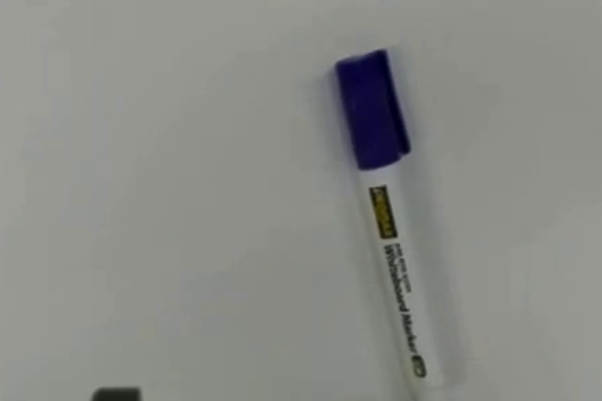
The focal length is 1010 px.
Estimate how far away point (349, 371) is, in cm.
38.8
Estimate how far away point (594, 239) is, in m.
0.377
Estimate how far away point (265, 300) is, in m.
0.377
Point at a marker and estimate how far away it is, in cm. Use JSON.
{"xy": [362, 74], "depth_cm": 34.1}
